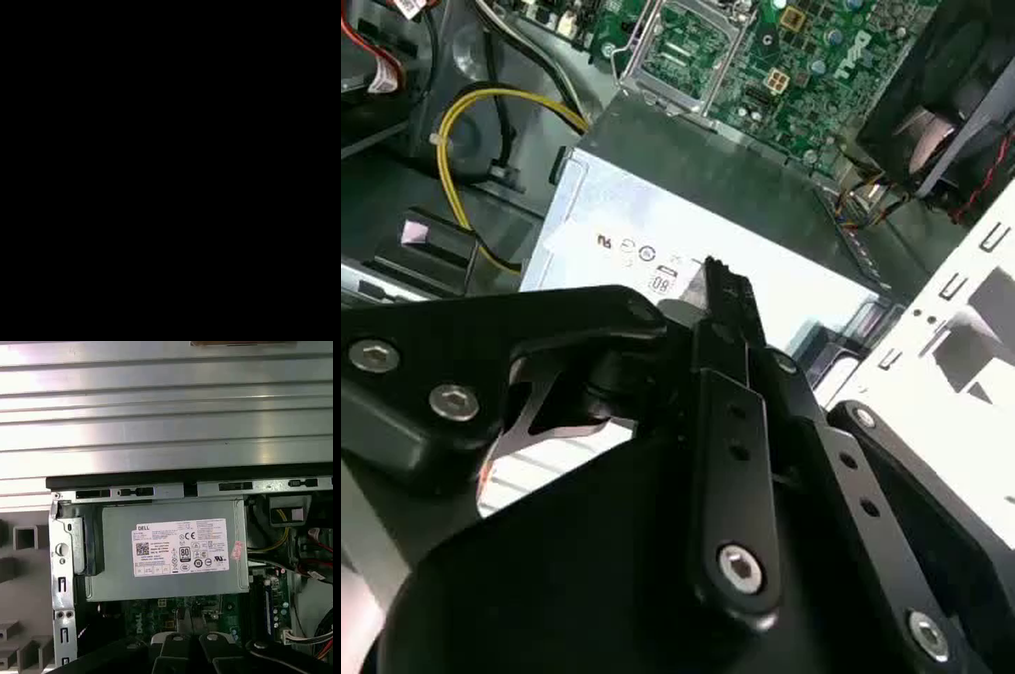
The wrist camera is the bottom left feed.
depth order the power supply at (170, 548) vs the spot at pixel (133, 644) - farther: The power supply at (170, 548)
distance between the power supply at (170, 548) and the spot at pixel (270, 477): 9.8 centimeters
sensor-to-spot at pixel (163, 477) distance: 21.5 centimeters
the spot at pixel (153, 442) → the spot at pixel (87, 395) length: 11.6 centimeters
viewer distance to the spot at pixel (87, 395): 39.2 centimeters
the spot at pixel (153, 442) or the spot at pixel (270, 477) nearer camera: The spot at pixel (270, 477)
